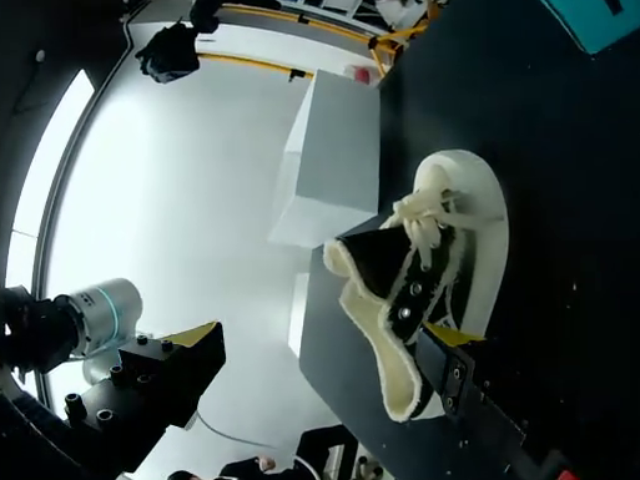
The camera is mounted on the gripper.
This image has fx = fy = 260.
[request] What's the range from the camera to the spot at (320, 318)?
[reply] 62.1cm
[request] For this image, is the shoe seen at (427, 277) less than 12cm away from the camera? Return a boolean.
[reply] False
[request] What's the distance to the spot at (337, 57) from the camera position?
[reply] 185.5cm
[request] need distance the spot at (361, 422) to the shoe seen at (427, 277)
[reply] 30.0cm
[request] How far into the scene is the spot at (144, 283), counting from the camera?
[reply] 136.0cm
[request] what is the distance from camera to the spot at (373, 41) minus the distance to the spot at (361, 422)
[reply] 124.9cm
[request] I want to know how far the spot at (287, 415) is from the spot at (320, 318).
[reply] 128.4cm
